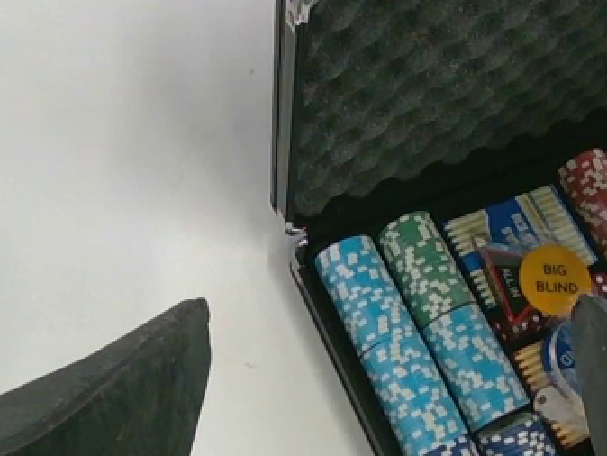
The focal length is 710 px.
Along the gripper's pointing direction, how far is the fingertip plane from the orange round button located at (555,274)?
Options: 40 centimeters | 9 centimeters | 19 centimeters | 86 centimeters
19 centimeters
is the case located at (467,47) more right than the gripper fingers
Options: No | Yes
Yes
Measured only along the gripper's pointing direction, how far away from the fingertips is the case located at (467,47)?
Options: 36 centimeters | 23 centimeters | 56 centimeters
23 centimeters
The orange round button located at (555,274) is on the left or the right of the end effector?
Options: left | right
right
